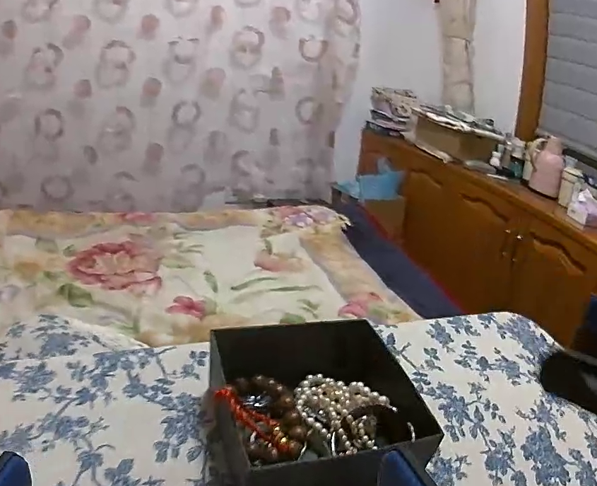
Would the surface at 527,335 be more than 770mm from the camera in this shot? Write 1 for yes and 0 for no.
0
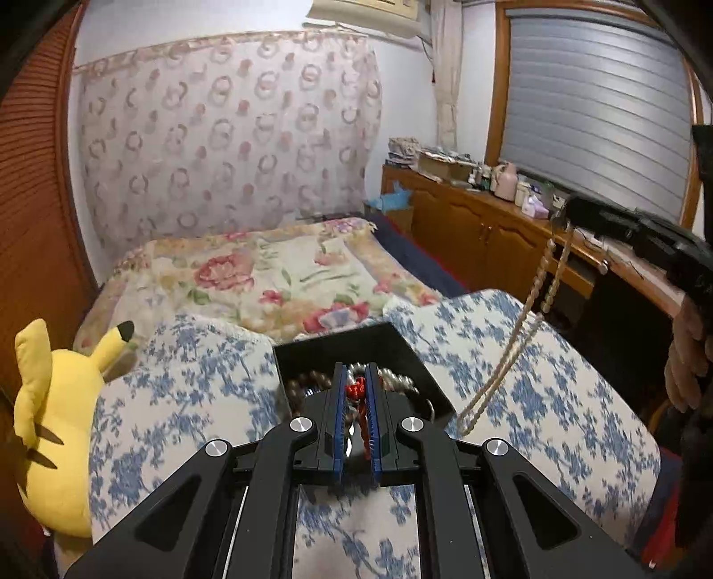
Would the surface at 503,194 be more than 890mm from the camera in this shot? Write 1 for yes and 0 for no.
1
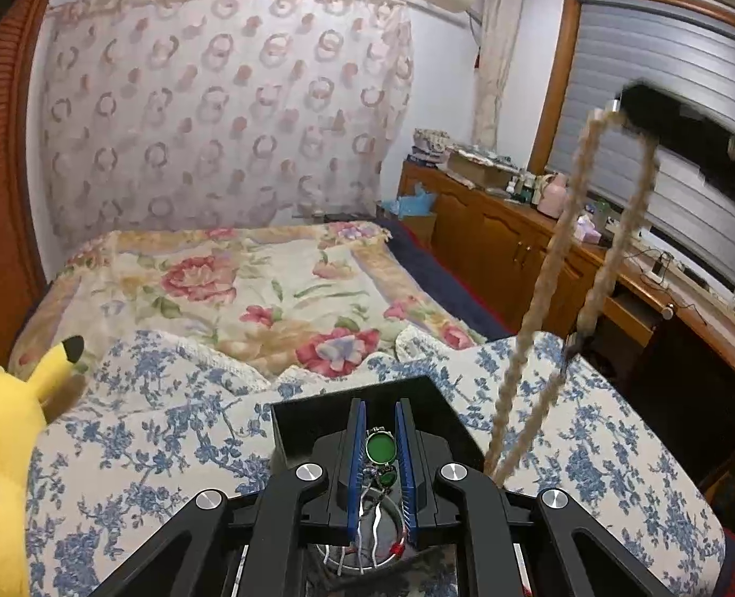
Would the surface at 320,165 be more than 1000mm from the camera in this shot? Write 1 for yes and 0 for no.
1
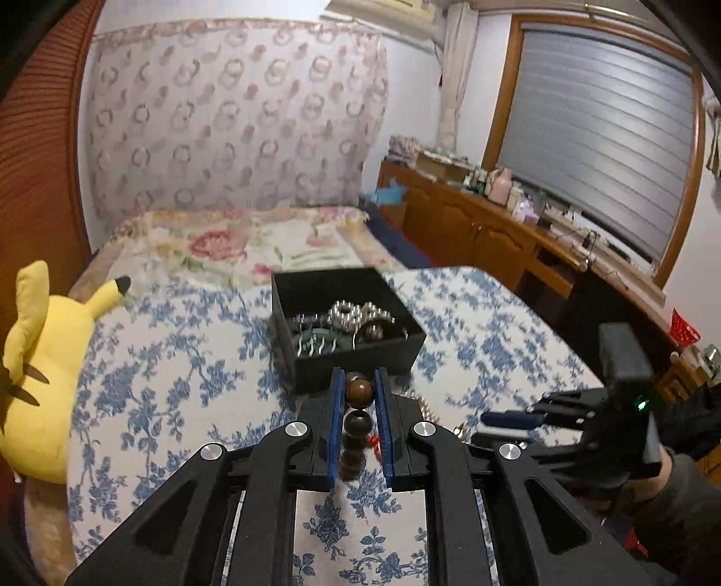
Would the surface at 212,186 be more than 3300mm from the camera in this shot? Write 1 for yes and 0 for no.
0
